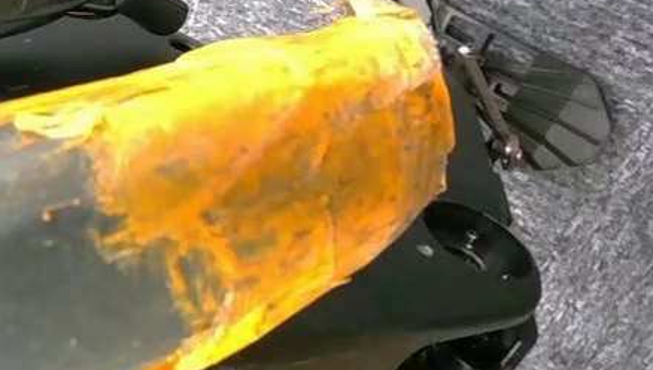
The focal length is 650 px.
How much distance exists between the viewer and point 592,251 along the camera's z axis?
0.90m

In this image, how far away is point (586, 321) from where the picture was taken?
3.051 feet

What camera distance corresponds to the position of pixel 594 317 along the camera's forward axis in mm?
924

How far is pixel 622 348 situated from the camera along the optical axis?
91.9 centimetres

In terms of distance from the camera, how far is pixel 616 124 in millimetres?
824

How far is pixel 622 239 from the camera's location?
34.63 inches

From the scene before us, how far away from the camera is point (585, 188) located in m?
0.87

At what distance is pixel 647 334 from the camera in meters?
0.90

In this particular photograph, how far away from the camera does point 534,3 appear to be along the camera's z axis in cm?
83.1
